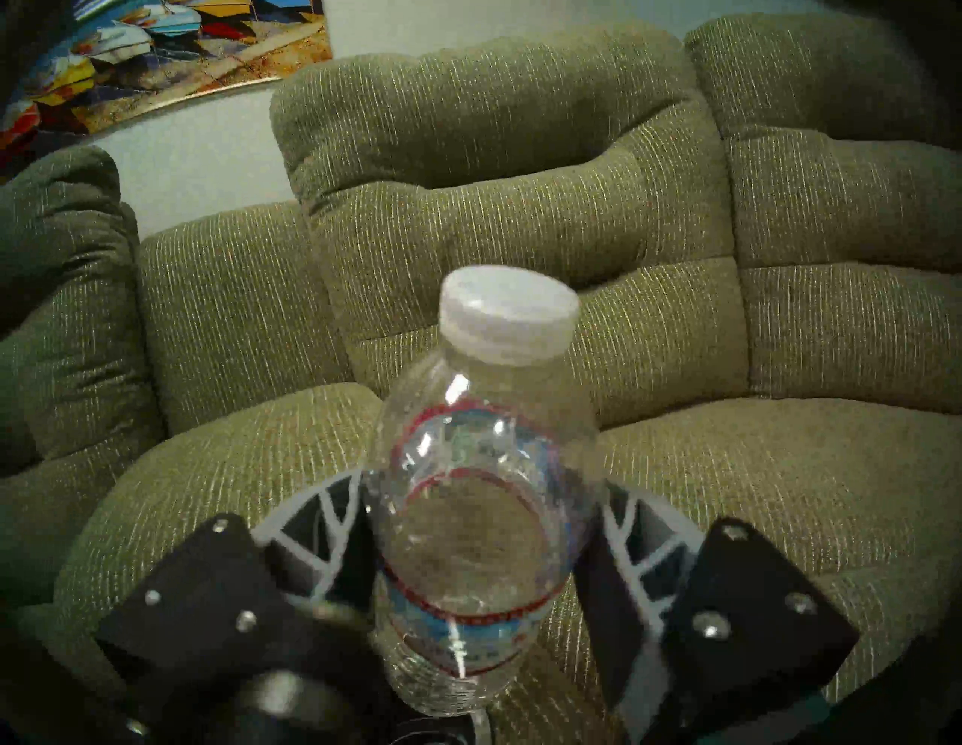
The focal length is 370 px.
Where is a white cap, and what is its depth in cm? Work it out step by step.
Pixel: (502, 314)
Opposite edges: (439, 310), (576, 321)
Apparent size = sqrt((576 - 439)**2 + (321 - 310)**2) = 137 px
Physical size ~ 2.8 cm
Distance = focal length * physical size / apparent size = 370 * 2.8 / 137 = 7.6 cm
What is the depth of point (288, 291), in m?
0.570
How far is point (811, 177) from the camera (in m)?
0.421
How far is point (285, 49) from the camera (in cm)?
71.9
